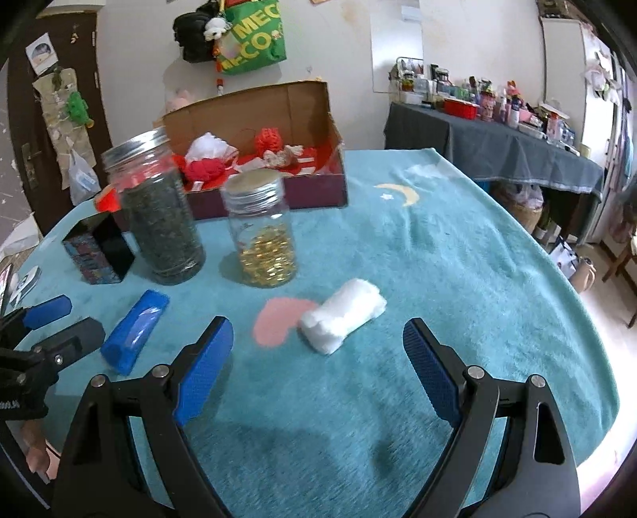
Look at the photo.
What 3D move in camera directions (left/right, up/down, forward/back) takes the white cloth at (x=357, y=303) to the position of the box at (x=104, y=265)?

left: 9.4 inches, up: 0.7 inches and forward: 1.7 inches

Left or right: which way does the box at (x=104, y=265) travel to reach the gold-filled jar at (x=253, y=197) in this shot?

right

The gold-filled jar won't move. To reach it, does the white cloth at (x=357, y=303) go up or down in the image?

up

